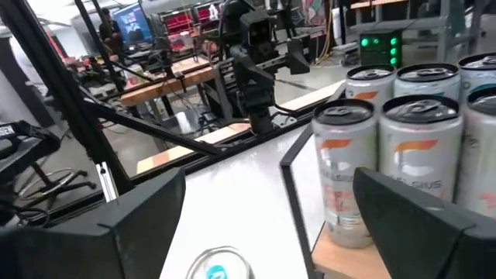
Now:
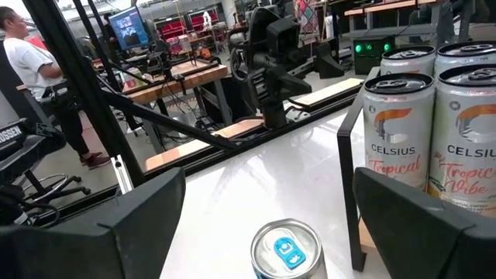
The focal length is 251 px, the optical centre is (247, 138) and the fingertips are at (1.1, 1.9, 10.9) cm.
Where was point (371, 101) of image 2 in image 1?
[317, 130]
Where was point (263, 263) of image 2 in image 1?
out of view
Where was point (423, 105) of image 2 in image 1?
[364, 136]
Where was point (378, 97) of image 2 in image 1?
[322, 126]
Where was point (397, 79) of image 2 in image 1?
[345, 106]
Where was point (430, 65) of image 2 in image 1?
[389, 86]
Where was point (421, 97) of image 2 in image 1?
[361, 128]
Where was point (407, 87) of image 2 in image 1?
[351, 116]
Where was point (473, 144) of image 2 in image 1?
[409, 176]
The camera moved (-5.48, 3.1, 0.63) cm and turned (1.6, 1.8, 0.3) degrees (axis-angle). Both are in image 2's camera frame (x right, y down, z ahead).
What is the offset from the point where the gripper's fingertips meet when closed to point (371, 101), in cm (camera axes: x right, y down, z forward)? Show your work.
Same point in image 1: (317, 130)
Lens distortion: small
Corrected for the turn = (317, 130) rotated by (-1.6, -1.8, -0.3) degrees = (309, 137)
Disparity in x = 309 − 371 = -62 px
Pixels from centre = 309 − 247 = 62 px
Depth = (focal length × move right − pixels from centre × move ahead) / disparity = (251 × (-5.48) − 62 × 0.63) / (-62) = (-1375.48 − 39.06) / (-62) = -1414.54 / (-62) = 22.8 cm
Right of the camera = (x − centre x) × depth / focal length = (371 − 247) × 22.8 / 251 = 11.3 cm
Down from the camera = (y − centre y) × depth / focal length = (101 − 138) × 22.8 / 251 = -3.4 cm
Offset = (right, down, depth) − fingertips = (11.3, -3.4, 22.8) − (1.1, 1.9, 10.9) = (10.2, -5.3, 11.9) cm
Would the fingertips close on that exact spot? no
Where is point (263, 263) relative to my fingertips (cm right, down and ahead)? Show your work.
Same point in image 1: out of view, so can't triangulate
Estimated depth ≈ 17.0 cm
Right of the camera = (x − centre x) × depth / focal length = (263 − 247) × 17.0 / 251 = 1.1 cm
Down from the camera = (y − centre y) × depth / focal length = (263 − 138) × 17.0 / 251 = 8.5 cm
Offset = (right, down, depth) − fingertips = (1.1, 8.5, 17.0) − (1.1, 1.9, 10.9) = (0.0, 6.6, 6.1) cm
Would the fingertips close on that exact spot? no
